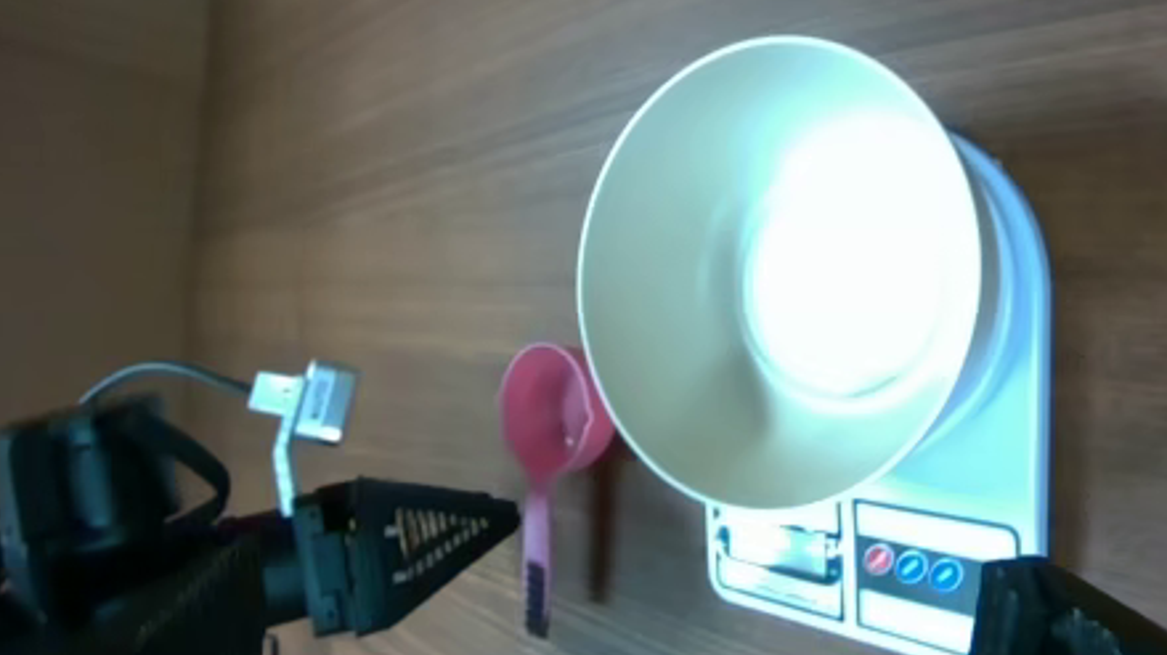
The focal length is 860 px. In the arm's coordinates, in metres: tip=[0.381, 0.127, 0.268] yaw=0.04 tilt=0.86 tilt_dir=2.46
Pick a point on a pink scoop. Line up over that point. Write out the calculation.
Pink scoop: pixel (555, 422)
Spot straight below the gripper: (1152, 438)
Offset right in the picture ≈ -0.297 m
Offset up in the picture ≈ -0.008 m
Picture right, in the arm's axes = (cos(yaw), sin(yaw)) = (cos(0.04), sin(0.04)) = (0.999, 0.040)
Picture up, in the arm's axes = (-sin(yaw), cos(yaw)) = (-0.040, 0.999)
Move = offset right * picture right + offset up * picture up = -0.297 * (0.999, 0.040) + (-0.008) * (-0.040, 0.999) = (-0.296, -0.020) m
New position = tip + move = (0.381, 0.127) + (-0.296, -0.020) = (0.085, 0.107) m
Length of the move = sqrt((-0.296)^2 + (-0.020)^2) = 0.297 m
Lined up already (within 0.02 m)? 0.297 >= 0.02, so no
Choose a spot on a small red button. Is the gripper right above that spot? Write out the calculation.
Small red button: pixel (881, 558)
Spot straight below the gripper: (1152, 438)
Offset right in the picture ≈ -0.097 m
Offset up in the picture ≈ -0.053 m
Picture right, in the arm's axes = (cos(yaw), sin(yaw)) = (cos(0.04), sin(0.04)) = (0.999, 0.040)
Picture up, in the arm's axes = (-sin(yaw), cos(yaw)) = (-0.040, 0.999)
Move = offset right * picture right + offset up * picture up = -0.097 * (0.999, 0.040) + (-0.053) * (-0.040, 0.999) = (-0.095, -0.057) m
New position = tip + move = (0.381, 0.127) + (-0.095, -0.057) = (0.286, 0.070) m
Length of the move = sqrt((-0.095)^2 + (-0.057)^2) = 0.111 m
Lined up (within 0.02 m)? 0.111 >= 0.02, so no
